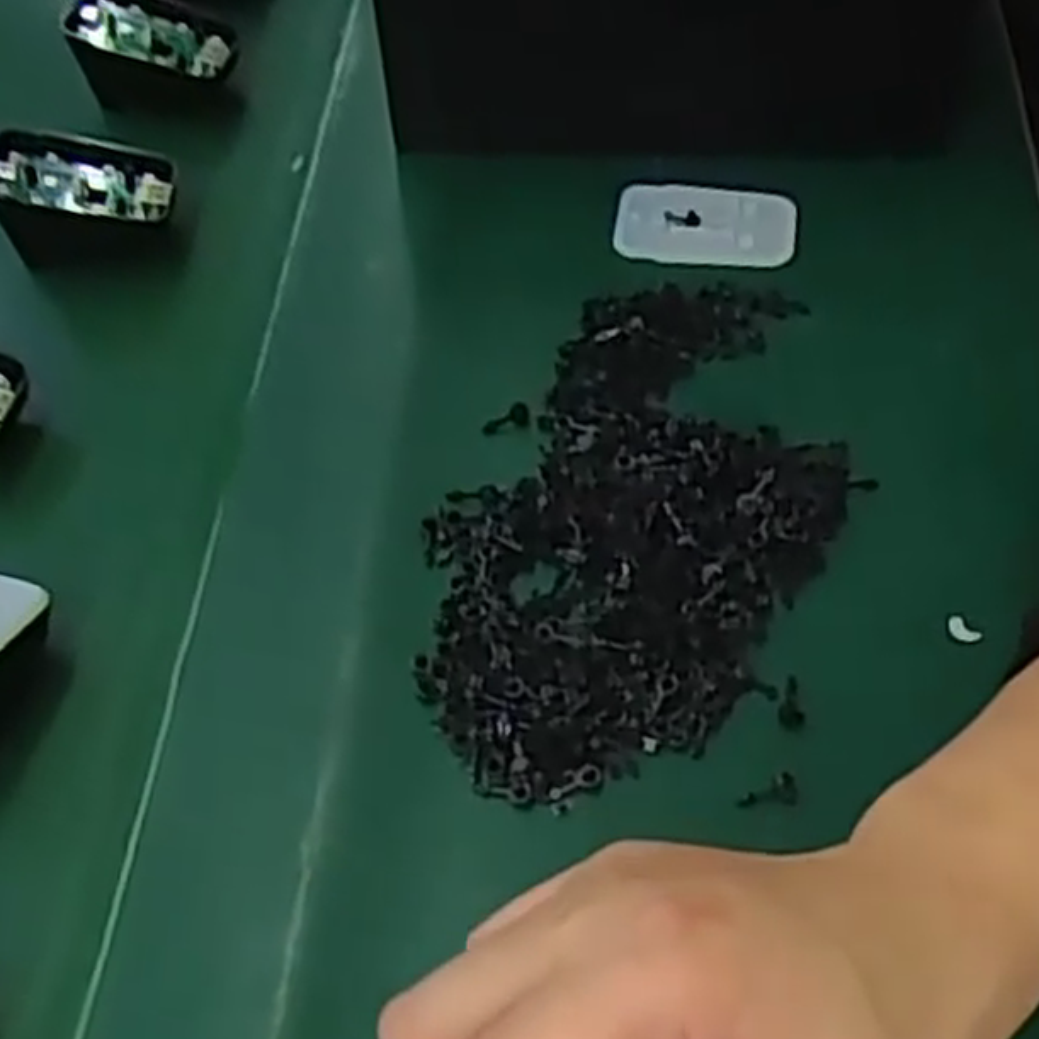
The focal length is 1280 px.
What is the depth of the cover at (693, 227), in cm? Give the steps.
Edges: (614, 222), (797, 231)
Real size ≈ 7.4 cm
Apparent size = √((797 − 614)² + (231 − 222)²) = 183 px
Depth = focal length × real size ÷ apparent size = 1280 × 7.4 ÷ 183 = 51.8 cm
